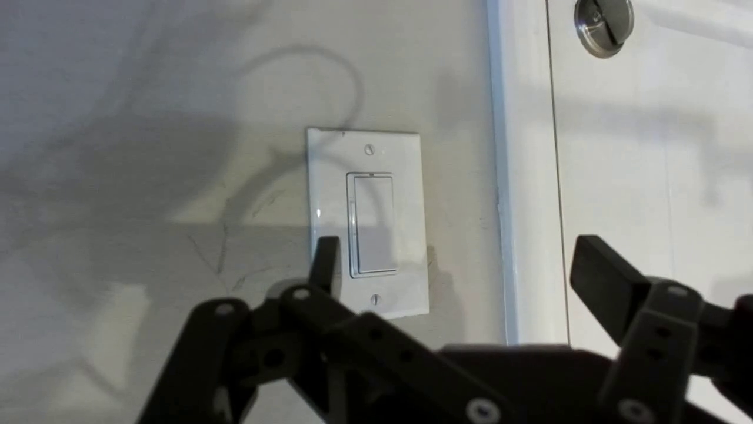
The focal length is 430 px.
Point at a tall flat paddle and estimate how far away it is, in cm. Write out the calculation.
Pixel: (374, 224)
Edge pixels: (369, 173), (373, 274)
Span in pixels = √((373 - 369)² + (274 - 173)²) = 101 px
Real span ≈ 6.5 cm
Distance from the camera = focal length × real span / span in pixels = 430 × 6.5 / 101 = 27.7 cm
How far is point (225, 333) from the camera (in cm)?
9.8
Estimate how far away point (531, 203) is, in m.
0.336
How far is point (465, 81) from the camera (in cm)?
32.3
